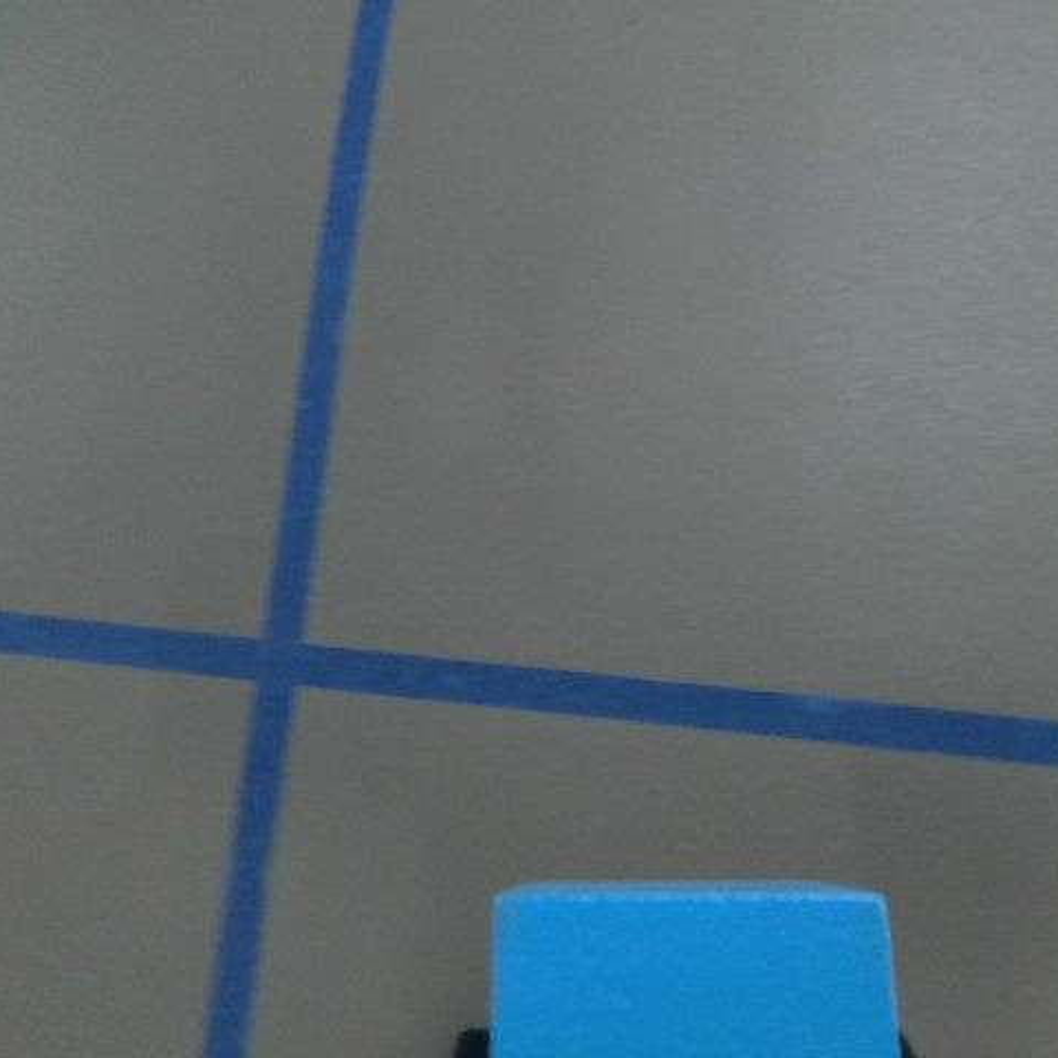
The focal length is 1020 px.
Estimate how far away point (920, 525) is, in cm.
23.7
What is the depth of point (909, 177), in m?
0.260
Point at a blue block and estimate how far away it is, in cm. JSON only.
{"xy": [642, 968], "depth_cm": 12.9}
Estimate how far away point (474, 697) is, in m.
0.235
